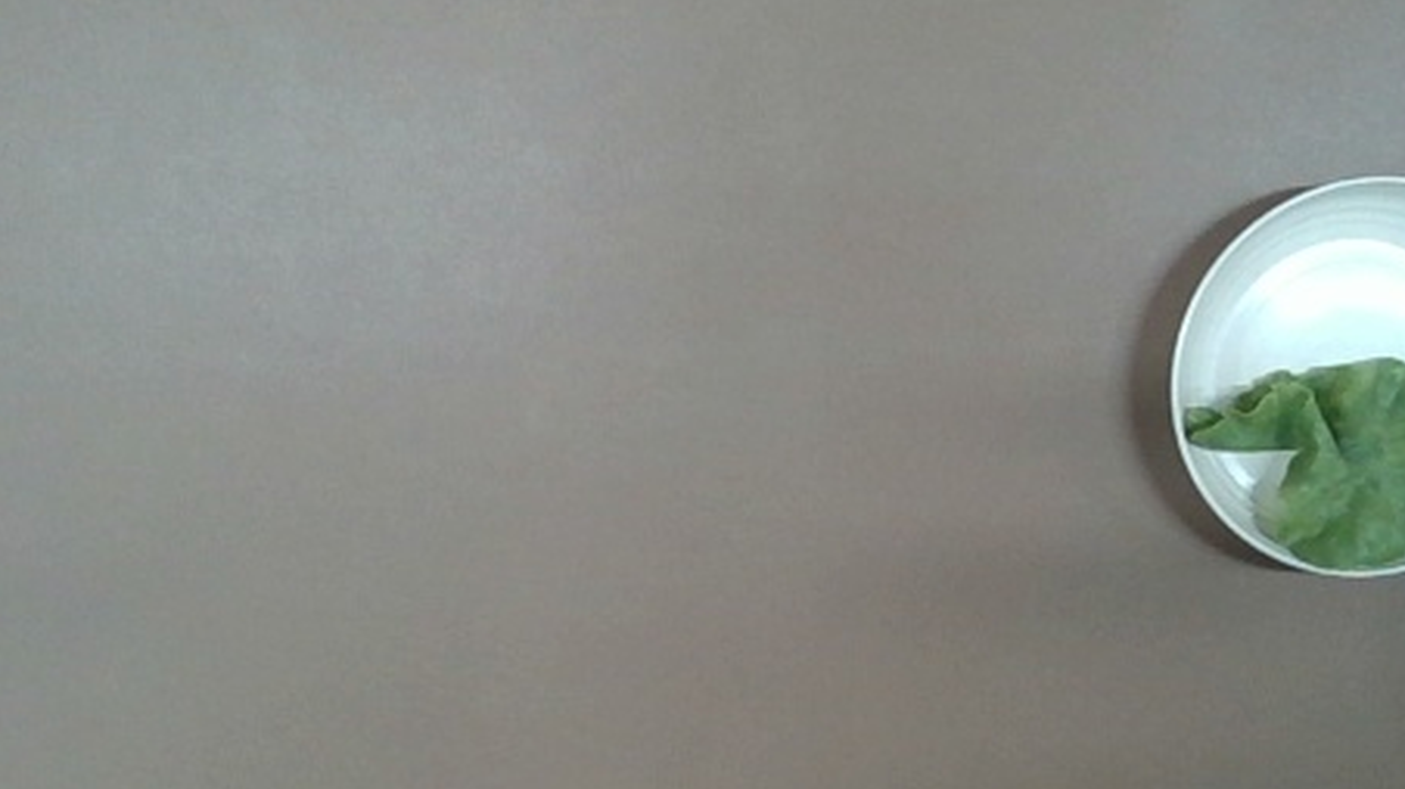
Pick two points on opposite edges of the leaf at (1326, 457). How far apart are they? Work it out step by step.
Physical size ≈ 10.2 cm
Edges: (1314, 370), (1342, 570)
Size in the image = sqrt((1342 - 1314)^2 + (570 - 370)^2) = 202 px
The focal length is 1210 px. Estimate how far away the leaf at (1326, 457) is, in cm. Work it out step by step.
Depth = focal length * physical size / size in the image = 1210 * 10.2 / 202 = 61.1 cm
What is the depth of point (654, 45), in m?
0.592
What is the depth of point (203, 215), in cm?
60.1
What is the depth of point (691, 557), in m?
0.624
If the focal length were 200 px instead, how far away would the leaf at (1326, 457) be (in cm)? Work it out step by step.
Depth = focal length * physical size / size in the image = 200 * 10.2 / 202 = 10.1 cm
